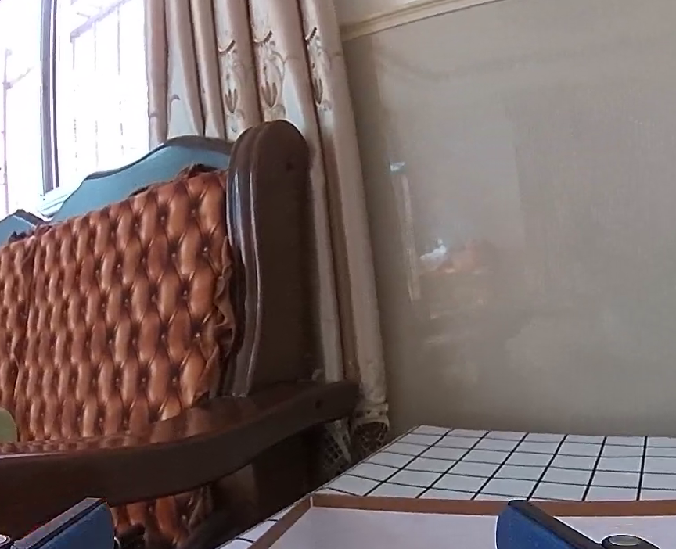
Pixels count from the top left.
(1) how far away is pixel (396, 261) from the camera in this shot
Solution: About 0.774 m from the camera.
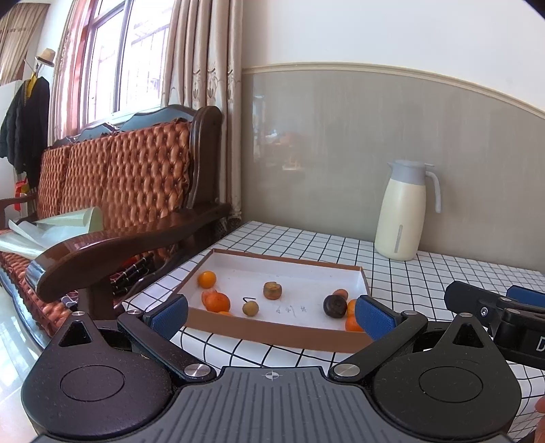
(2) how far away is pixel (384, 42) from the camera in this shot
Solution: About 0.584 m from the camera.
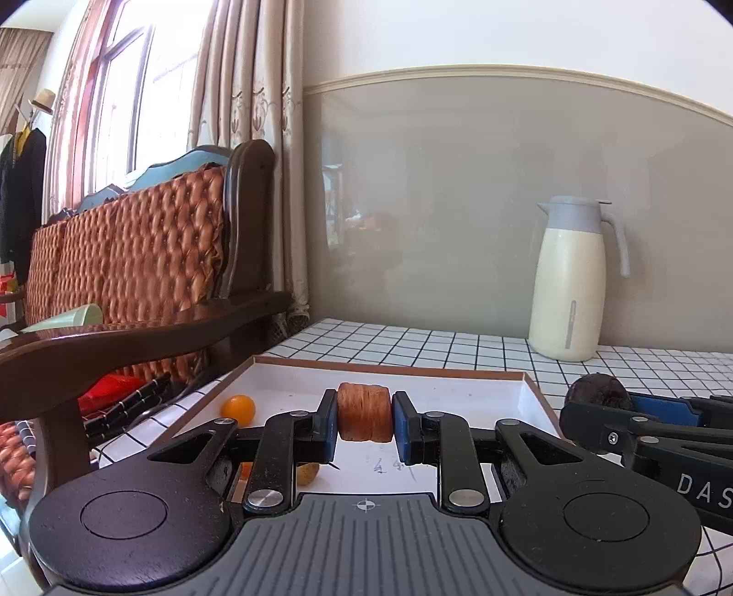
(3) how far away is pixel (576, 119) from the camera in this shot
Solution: About 0.512 m from the camera.
